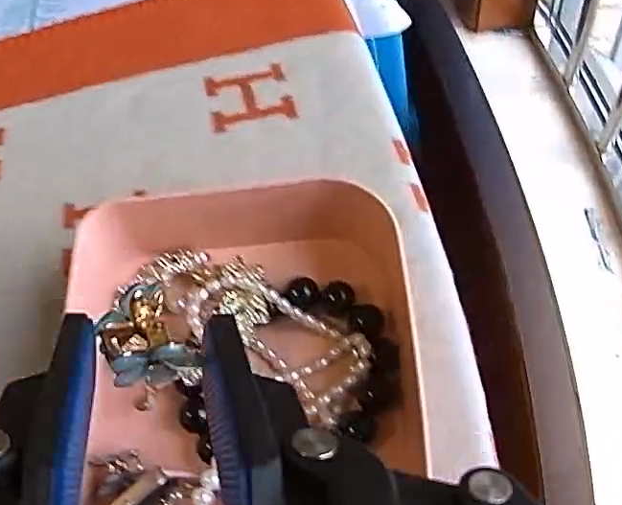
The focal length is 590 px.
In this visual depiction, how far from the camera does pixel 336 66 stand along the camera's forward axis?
32.5cm

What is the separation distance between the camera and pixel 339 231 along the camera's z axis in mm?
255

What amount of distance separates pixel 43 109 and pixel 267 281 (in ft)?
0.616

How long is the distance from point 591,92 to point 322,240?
650 millimetres

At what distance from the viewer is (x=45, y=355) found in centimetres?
24.9

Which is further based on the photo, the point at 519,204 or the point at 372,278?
the point at 519,204

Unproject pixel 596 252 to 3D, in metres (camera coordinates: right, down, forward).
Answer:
(0.349, 0.010, 0.650)

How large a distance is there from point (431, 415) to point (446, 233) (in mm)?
799

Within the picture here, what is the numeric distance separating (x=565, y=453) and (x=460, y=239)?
1.497 ft

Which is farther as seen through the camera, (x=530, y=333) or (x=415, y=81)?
(x=415, y=81)

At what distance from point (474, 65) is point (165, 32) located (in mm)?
578

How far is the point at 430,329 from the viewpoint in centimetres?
24.8

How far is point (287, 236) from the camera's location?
0.868 ft

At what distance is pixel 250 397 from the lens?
9.3 centimetres

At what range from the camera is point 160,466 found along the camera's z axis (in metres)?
0.221

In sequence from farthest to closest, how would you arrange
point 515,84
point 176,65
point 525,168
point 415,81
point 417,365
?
point 415,81 → point 515,84 → point 525,168 → point 176,65 → point 417,365

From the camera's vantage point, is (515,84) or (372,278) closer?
(372,278)

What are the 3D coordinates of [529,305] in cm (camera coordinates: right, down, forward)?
(28.9, 7.3, 72.9)

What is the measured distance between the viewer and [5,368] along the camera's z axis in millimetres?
247

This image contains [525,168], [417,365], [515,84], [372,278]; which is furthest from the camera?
[515,84]

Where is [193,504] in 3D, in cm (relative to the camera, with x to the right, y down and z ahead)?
(-3.8, 9.5, 20.2)

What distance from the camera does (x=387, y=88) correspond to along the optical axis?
2.557 ft

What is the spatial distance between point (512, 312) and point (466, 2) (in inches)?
17.87
